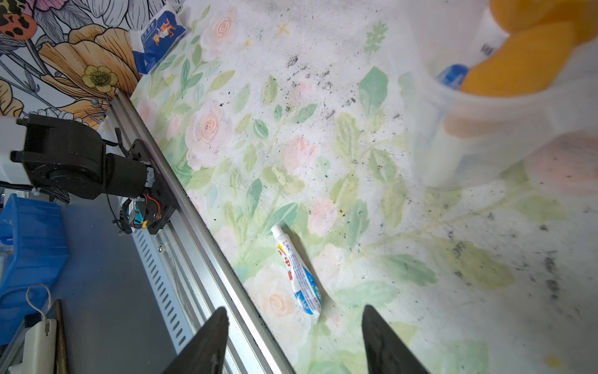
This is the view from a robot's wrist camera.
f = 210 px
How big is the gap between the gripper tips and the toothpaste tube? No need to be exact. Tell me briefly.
From the fingertips, the distance to the toothpaste tube comes to 12 centimetres.
